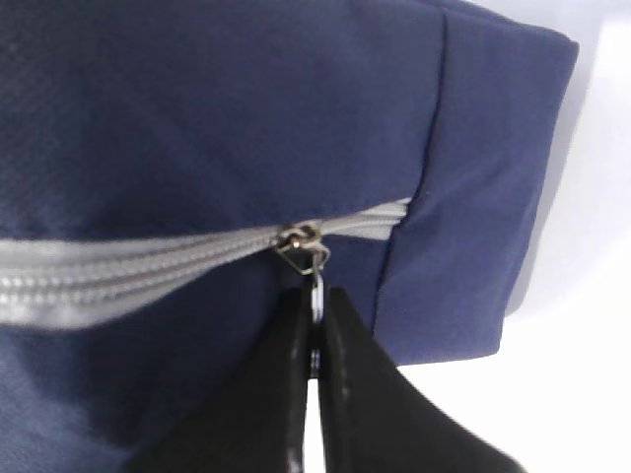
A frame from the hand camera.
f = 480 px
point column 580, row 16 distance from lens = 0.198 meters
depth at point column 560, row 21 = 0.202 meters
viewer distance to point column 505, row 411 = 0.232 meters
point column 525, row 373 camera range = 0.224 meters
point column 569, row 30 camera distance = 0.200 meters
